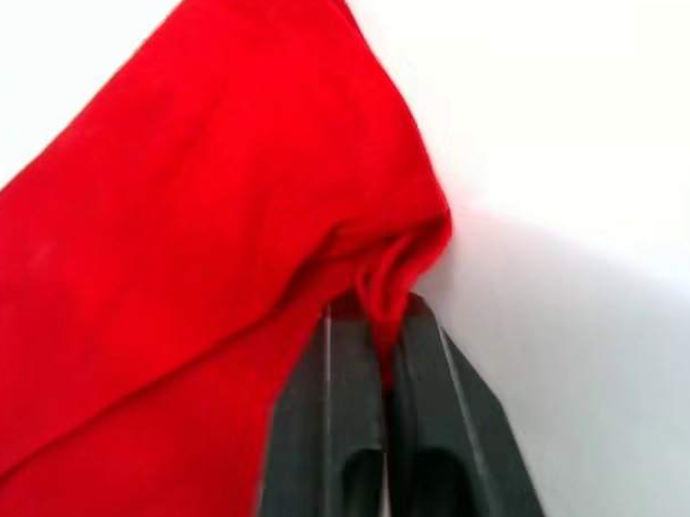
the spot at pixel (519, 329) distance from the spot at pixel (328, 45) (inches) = 3.1
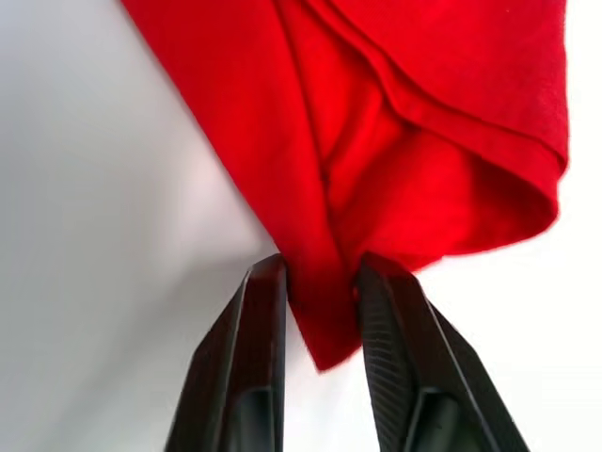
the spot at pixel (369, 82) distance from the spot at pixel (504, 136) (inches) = 1.5
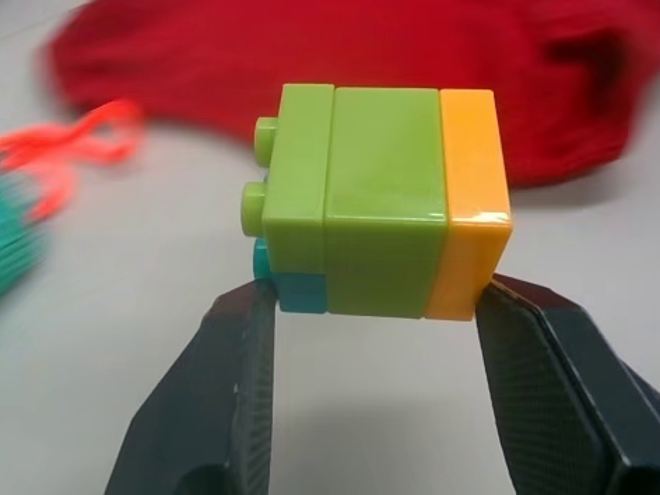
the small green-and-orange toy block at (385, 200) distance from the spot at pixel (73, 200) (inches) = 6.7
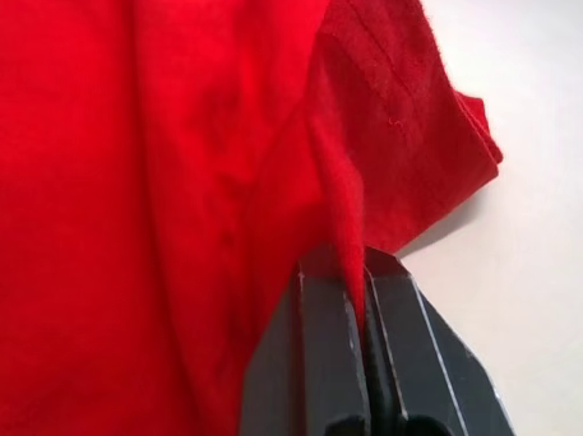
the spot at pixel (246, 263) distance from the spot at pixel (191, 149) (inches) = 1.3
